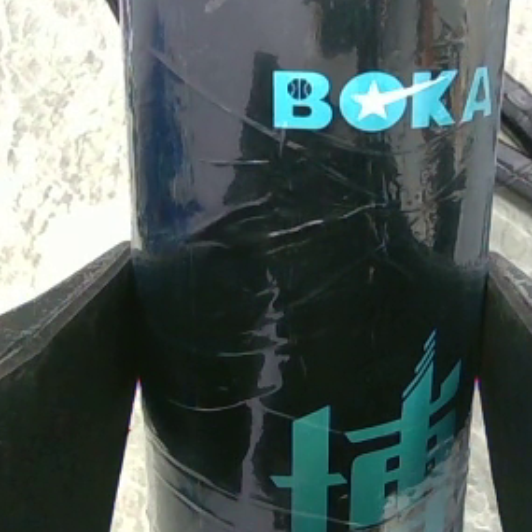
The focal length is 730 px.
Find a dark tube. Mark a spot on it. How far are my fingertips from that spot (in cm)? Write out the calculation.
Where the fingertips would meet: at (315, 265), depth ≈ 14.9 cm
Dark tube: at (308, 6), depth ≈ 9.4 cm
Ahead = object depth - fingertip depth = 9.4 - 14.9 = -5.5 cm
Right of the fingertips ≈ 0.1 cm
Down from the fingertips ≈ -4.0 cm
Distance = √(ahead² + right² + down²) = √((-5.5)² + 0.1² + (-4.0)²) = 6.8 cm
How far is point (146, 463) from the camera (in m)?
0.13
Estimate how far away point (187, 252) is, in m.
0.11
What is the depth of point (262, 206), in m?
0.10
